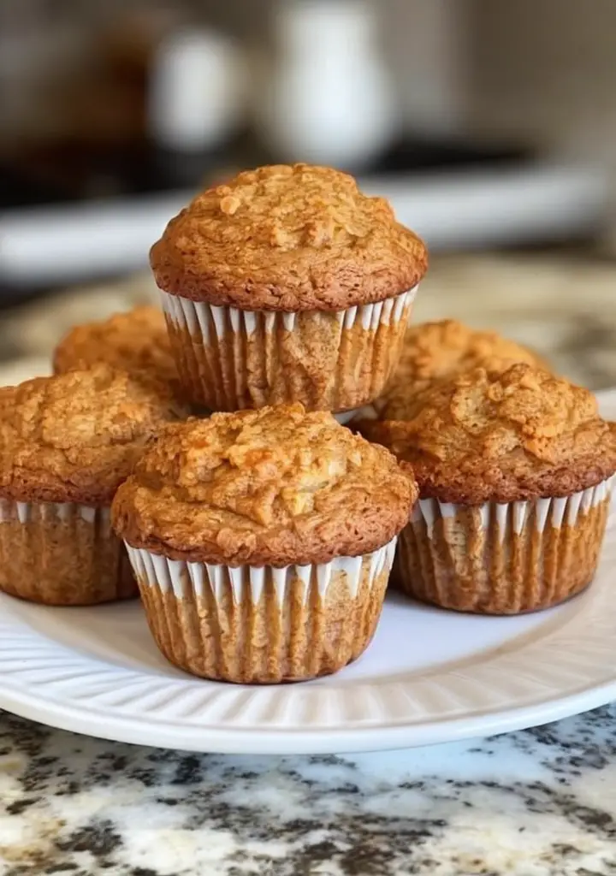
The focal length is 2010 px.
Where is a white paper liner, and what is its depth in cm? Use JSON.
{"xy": [253, 576], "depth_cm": 49.6}
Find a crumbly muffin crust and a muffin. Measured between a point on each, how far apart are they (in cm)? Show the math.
Crumbly muffin crust: pixel (262, 491), depth ~ 49.4 cm
Muffin: pixel (262, 541), depth ~ 48.6 cm
Difference across the image ~ 1.2 cm
Depth difference = 49.4 - 48.6 = 0.8 cm
Distance = sqrt(difference across the image**2 + depth difference**2) = sqrt(1.2**2 + 0.8**2) = 1.4 cm
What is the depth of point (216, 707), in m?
0.478
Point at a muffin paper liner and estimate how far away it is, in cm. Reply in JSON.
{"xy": [263, 614], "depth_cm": 50.3}
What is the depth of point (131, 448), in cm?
54.4
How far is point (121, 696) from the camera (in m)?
0.481
